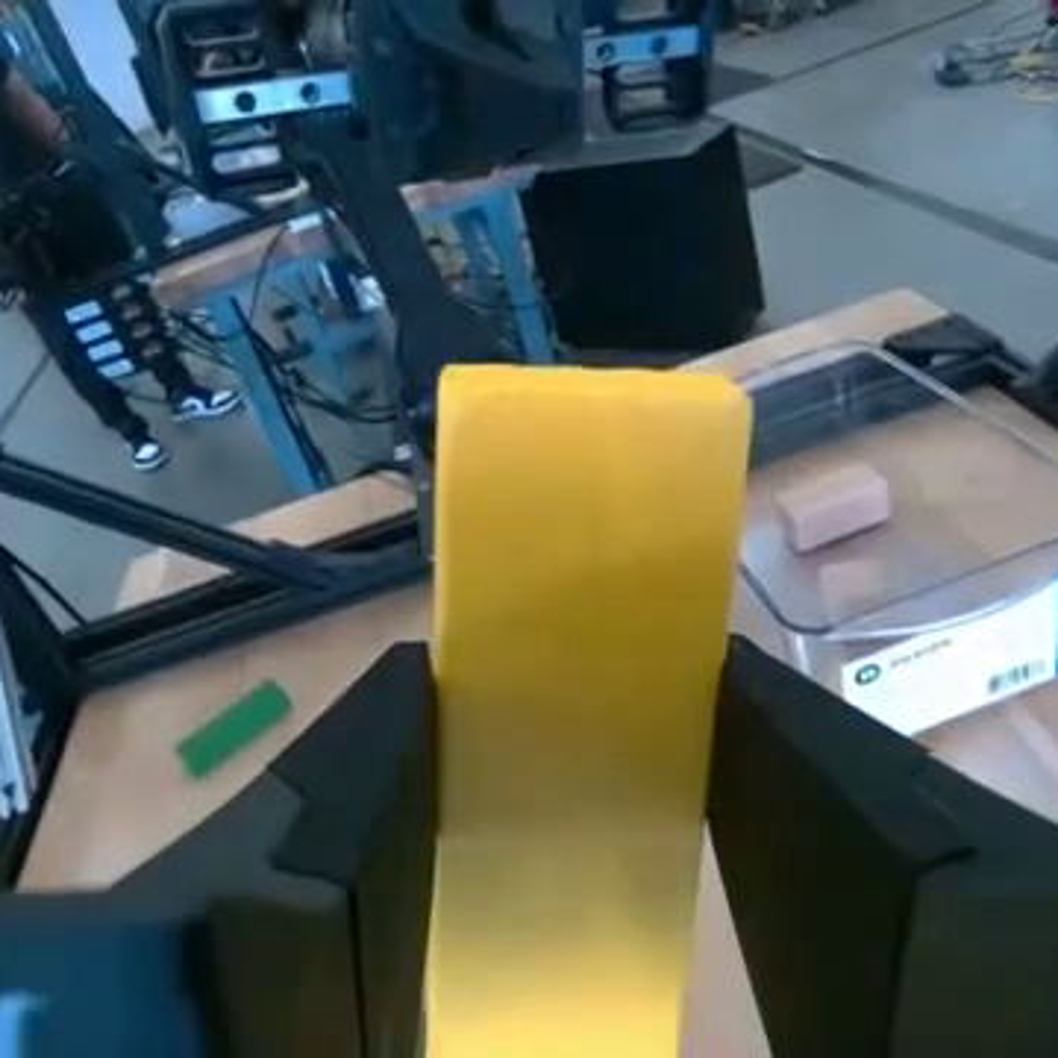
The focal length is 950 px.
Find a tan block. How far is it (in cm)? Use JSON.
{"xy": [836, 506], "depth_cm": 57.0}
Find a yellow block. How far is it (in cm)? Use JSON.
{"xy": [583, 589], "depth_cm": 9.3}
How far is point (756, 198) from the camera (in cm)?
344.7
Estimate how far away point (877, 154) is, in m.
3.472
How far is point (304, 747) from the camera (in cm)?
7.7
